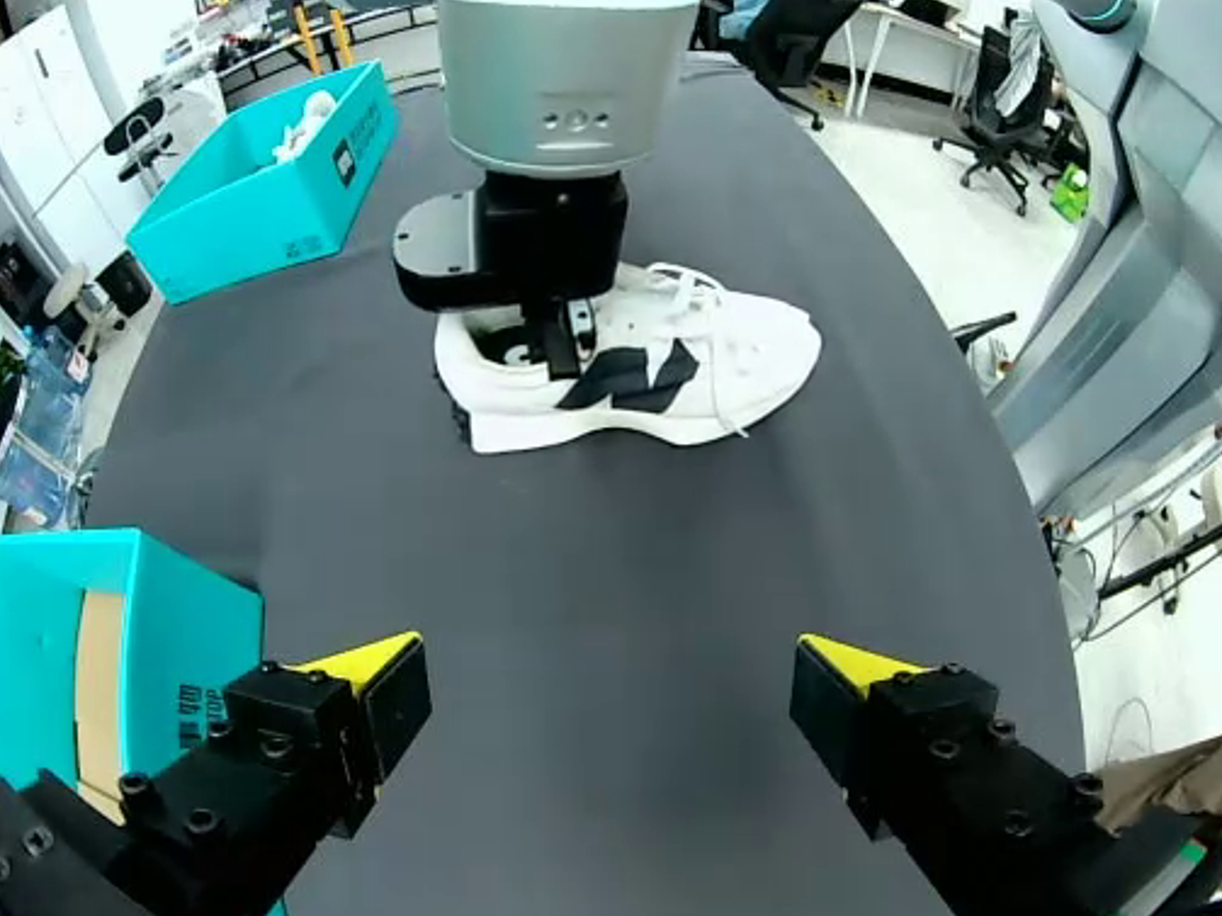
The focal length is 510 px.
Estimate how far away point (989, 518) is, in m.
0.348
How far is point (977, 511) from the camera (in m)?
0.351
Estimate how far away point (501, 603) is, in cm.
32.7
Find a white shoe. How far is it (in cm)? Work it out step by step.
Position in the image: (696, 363)
Edges: (624, 265), (631, 428)
Size in pixels = √((631 - 624)² + (428 - 265)²) = 163 px
True size ≈ 11.5 cm
Distance = focal length · true size / size in pixels = 510 · 11.5 / 163 = 36.0 cm
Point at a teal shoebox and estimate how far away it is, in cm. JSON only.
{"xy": [236, 217], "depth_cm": 42.6}
